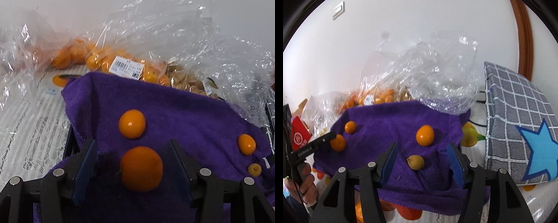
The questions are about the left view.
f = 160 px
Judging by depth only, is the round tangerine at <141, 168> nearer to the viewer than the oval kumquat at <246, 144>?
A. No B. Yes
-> B.
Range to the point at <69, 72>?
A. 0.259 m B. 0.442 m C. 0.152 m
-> A.
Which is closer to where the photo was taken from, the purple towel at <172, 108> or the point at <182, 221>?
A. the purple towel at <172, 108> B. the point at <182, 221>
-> B.
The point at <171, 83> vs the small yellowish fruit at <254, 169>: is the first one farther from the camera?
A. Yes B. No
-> A.
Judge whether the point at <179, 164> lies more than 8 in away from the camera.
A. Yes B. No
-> B.
